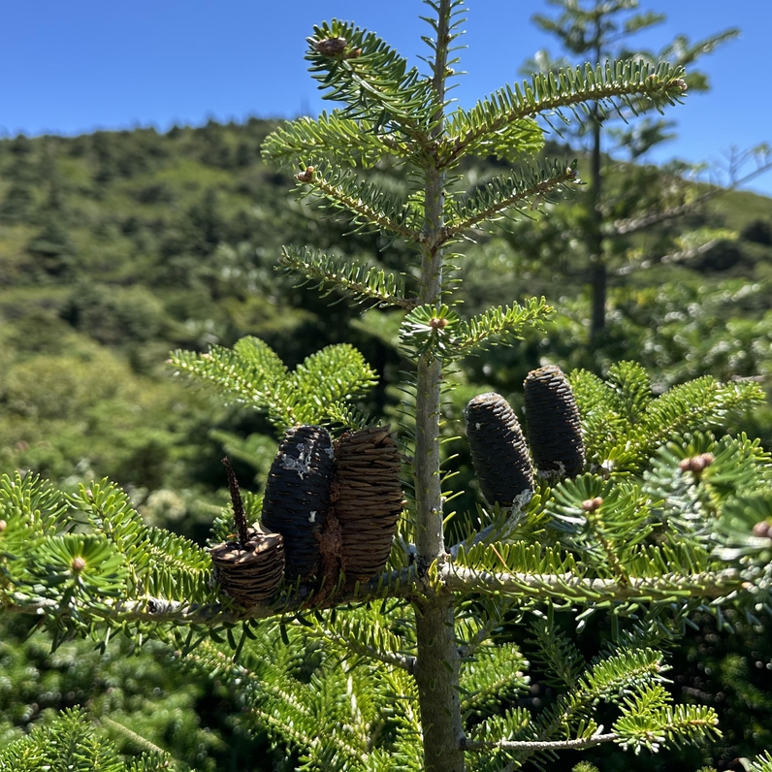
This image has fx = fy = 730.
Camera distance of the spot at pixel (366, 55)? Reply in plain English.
Approximately 11.4 inches.
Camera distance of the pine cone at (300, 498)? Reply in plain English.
Approximately 11.9 inches.
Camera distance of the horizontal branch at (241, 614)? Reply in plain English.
Approximately 11.7 inches.
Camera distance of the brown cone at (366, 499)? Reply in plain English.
Approximately 11.9 inches.
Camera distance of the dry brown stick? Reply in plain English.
Approximately 11.4 inches.
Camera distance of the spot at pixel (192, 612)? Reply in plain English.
Approximately 11.6 inches.
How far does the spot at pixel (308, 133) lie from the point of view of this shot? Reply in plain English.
Close to 14.0 inches.
